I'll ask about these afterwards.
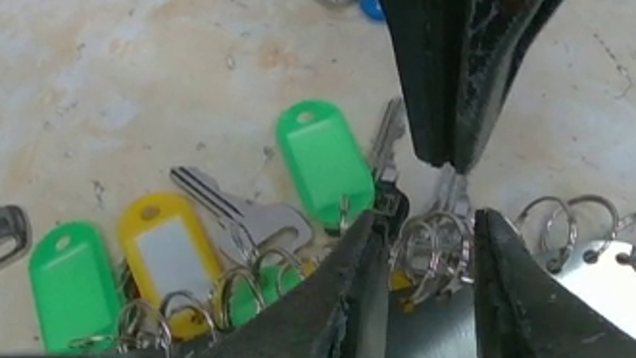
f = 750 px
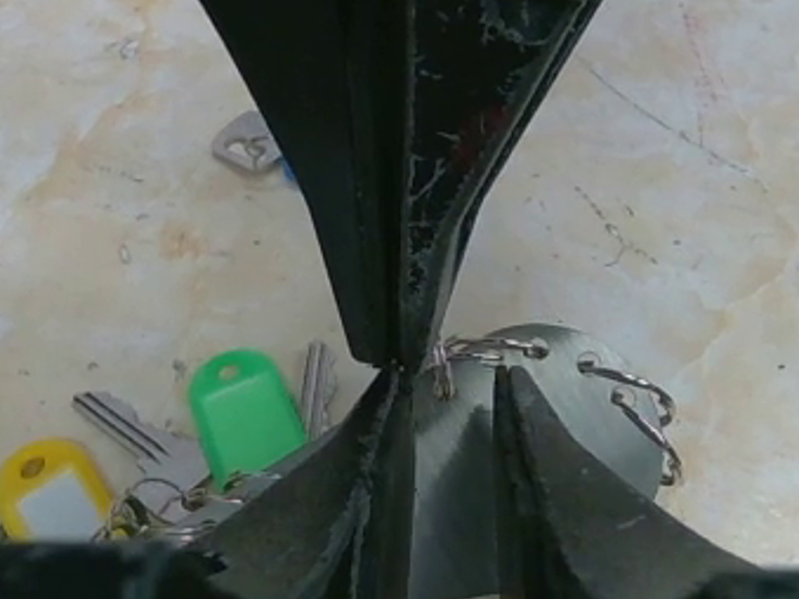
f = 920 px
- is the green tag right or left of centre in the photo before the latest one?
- Left.
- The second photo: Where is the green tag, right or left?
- Left.
